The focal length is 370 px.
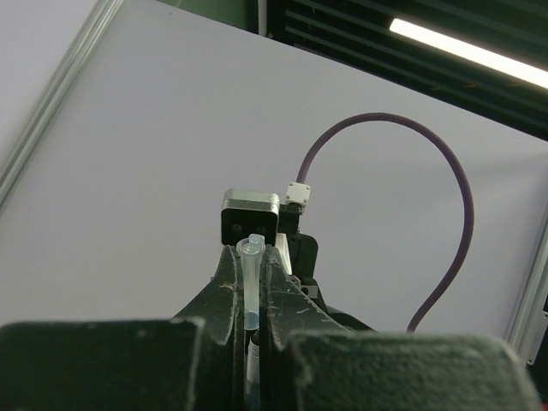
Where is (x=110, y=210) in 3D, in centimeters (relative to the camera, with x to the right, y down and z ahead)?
(-33.2, 0.9, 73.2)

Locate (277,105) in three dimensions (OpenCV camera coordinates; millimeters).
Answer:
(7, -206, 765)

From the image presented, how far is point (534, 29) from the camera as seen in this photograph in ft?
5.84

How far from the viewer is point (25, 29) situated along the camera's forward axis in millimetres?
661

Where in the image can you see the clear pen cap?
(253, 251)

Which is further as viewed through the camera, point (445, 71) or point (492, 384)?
point (445, 71)

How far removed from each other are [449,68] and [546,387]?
188.3cm

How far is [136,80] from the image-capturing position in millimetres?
782

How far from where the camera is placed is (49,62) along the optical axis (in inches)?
29.34

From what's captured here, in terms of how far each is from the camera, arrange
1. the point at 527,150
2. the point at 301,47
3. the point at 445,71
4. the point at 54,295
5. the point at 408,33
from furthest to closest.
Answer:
the point at 301,47 > the point at 445,71 > the point at 408,33 > the point at 527,150 > the point at 54,295

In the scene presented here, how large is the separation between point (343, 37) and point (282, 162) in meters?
1.73

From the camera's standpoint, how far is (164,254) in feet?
2.35

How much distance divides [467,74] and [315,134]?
1.88 meters

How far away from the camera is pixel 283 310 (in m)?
0.08

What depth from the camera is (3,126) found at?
0.70 meters

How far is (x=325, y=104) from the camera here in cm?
76.4

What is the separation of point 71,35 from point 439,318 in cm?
94.7

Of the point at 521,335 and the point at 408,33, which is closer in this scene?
the point at 521,335
